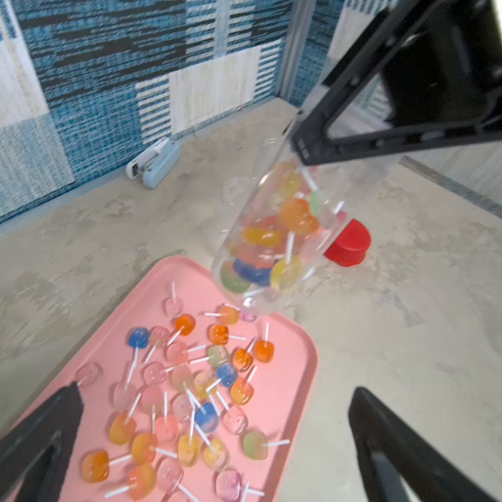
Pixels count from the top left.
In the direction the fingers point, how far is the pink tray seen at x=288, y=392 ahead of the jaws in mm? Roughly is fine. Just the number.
132

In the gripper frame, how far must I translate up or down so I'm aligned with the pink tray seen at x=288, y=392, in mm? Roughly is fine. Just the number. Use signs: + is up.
-173

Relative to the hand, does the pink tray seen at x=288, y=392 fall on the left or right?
right

